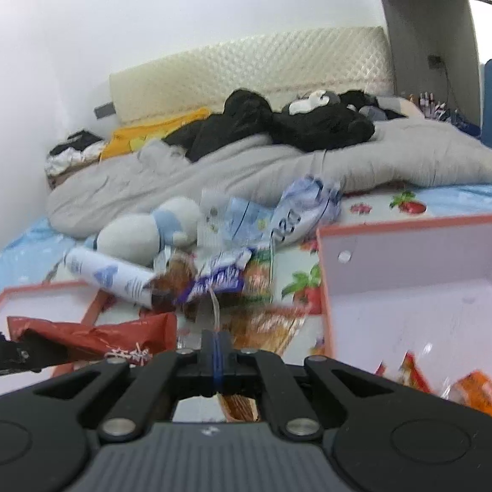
how long is the plush toy at (135, 237)
Tell me briefly.
=> About 206 mm, I think.
depth of the plush toy at (135, 237)
Tell me briefly.
=> About 568 mm.
Length of the straight line joining the grey quilt at (426, 153) and the plush toy at (135, 237)? Tell me briefly.
=> Looks like 718 mm.
